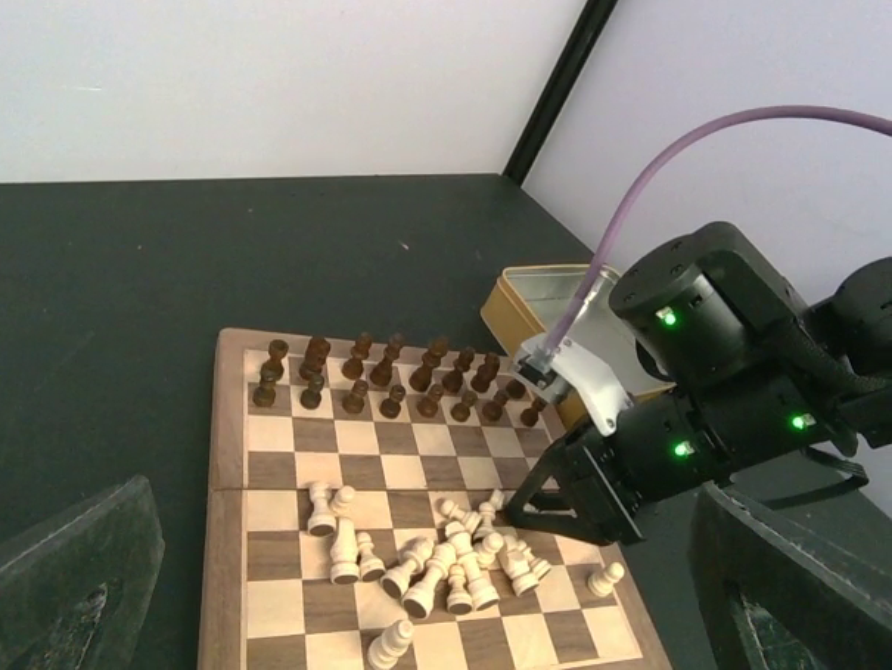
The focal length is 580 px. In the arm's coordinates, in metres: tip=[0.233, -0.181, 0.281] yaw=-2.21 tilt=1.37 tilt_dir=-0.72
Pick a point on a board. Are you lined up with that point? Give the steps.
Board: at (274, 611)
Going straight down, the gripper lands: below the image
Error right in the image ≈ 0.004 m
Error up in the image ≈ 0.092 m
Image right, in the arm's axes = (cos(yaw), sin(yaw)) = (cos(-2.21), sin(-2.21)) = (-0.597, -0.803)
Image up, in the arm's axes = (-sin(yaw), cos(yaw)) = (0.803, -0.597)
Move = error right * image right + error up * image up = 0.004 * (-0.597, -0.803) + 0.092 * (0.803, -0.597) = (0.071, -0.058) m
New position = tip + move = (0.233, -0.181) + (0.071, -0.058) = (0.304, -0.239) m
Length of the move = sqrt(0.071^2 + (-0.058)^2) = 0.092 m
Lined up (within 0.02 m)? 0.092 >= 0.02, so no
